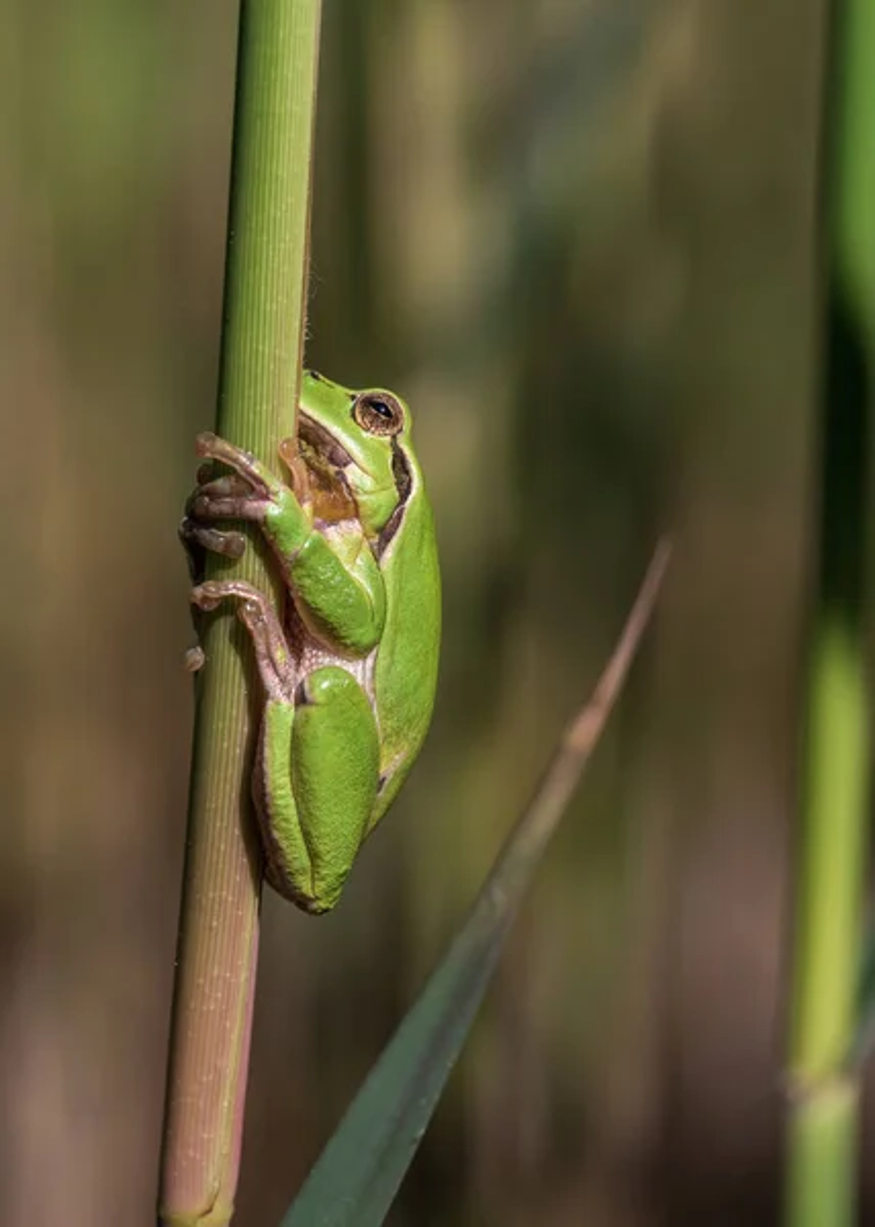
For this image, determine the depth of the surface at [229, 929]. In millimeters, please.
158 mm

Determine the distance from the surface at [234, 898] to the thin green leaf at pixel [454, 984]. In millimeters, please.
18 mm

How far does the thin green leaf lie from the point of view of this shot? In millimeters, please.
161 mm

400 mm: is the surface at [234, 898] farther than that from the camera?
nope

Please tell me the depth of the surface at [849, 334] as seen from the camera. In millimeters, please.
174 mm

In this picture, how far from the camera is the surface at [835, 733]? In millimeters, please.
178 mm

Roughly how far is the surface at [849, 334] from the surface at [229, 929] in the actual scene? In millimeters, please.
68 mm

